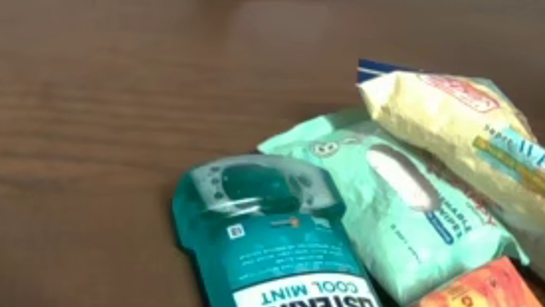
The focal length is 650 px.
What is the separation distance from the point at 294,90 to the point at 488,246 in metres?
0.165

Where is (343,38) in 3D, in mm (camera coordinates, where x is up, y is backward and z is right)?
(83, -475, 50)

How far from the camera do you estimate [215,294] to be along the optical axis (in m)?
0.252

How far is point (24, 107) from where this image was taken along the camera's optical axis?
33.0 cm

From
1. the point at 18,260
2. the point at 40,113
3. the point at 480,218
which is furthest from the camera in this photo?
the point at 40,113

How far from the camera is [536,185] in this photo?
0.939ft

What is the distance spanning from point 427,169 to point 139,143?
145 mm

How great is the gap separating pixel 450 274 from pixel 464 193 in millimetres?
46

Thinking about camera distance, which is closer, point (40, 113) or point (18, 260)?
point (18, 260)

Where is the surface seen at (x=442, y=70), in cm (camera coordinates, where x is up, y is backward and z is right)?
(6.0, -47.9, 12.2)

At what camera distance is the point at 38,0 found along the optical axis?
0.410 m

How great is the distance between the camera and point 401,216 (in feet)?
0.977

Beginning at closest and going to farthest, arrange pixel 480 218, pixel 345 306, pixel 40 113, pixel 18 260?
pixel 345 306 < pixel 18 260 < pixel 480 218 < pixel 40 113

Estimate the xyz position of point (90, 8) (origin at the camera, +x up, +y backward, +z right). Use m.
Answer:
(0.095, -0.418, -0.121)

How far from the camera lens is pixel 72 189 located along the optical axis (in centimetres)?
29.7

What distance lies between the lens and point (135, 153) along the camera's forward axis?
32.7 cm

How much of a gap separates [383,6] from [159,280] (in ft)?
1.117

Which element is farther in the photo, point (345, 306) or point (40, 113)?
point (40, 113)

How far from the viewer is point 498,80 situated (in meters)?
0.488

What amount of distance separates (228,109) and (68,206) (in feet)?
0.397

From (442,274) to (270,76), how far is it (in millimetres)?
182

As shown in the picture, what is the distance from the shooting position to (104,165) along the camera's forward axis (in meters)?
0.315
